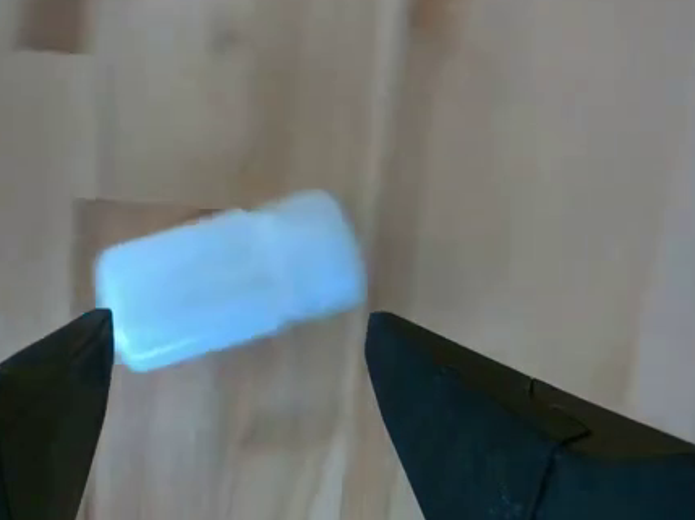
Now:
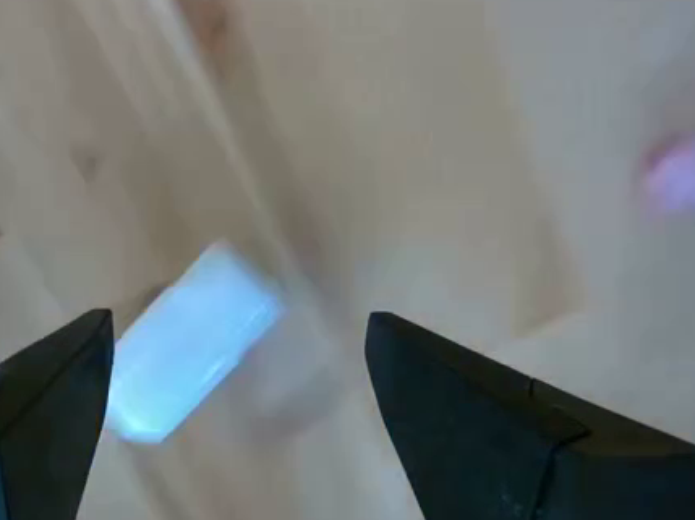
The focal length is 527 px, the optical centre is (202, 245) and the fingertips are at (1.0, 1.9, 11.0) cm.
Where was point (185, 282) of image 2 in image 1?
[268, 212]
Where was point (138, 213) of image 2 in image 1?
[246, 118]
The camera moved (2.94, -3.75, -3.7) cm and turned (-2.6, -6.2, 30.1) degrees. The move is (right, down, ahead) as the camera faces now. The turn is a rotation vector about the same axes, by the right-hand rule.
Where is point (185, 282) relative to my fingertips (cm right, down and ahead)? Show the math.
Same point in image 1: (268, 212)
Lens distortion: small
With the camera's turn undone = (268, 212) rotated by (2.6, 6.2, -30.1) degrees = (292, 144)
Parallax in y = 144 - 282 = -138 px
Pixels from centre = 144 - 245 = -101 px
Depth = (focal length · move down - pixels from centre · move ahead) / parallax = (527 · (-3.75) - (-101) · (-3.7)) / (-138) = (-1976.25 - 373.7) / (-138) = -2349.95 / (-138) = 17.0 cm
Right of the camera = (x - centre x) · depth / focal length = (185 - 202) · 17.0 / 527 = -0.5 cm
Down from the camera = (y - centre y) · depth / focal length = (282 - 245) · 17.0 / 527 = 1.2 cm
From the fingertips = (right, down, depth) - fingertips = (-0.5, 1.2, 17.0) - (1.0, 1.9, 11.0) = (-1.5, -0.7, 6.0) cm
Is that point where the fingertips would close? no
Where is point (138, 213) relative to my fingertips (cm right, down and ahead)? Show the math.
Same point in image 1: (246, 118)
Lens distortion: small
With the camera's turn undone = (246, 118) rotated by (2.6, 6.2, -30.1) degrees = (225, 72)
Parallax in y = 72 - 213 = -141 px
Pixels from centre = 72 - 245 = -173 px
Depth = (focal length · move down - pixels from centre · move ahead) / parallax = (527 · (-3.75) - (-173) · (-3.7)) / (-141) = (-1976.25 - 640.1) / (-141) = -2616.35 / (-141) = 18.6 cm
Right of the camera = (x - centre x) · depth / focal length = (138 - 202) · 18.6 / 527 = -2.3 cm
Down from the camera = (y - centre y) · depth / focal length = (213 - 245) · 18.6 / 527 = -1.1 cm
From the fingertips = (right, down, depth) - fingertips = (-2.3, -1.1, 18.6) - (1.0, 1.9, 11.0) = (-3.3, -3.0, 7.6) cm
Is that point where the fingertips would close? no
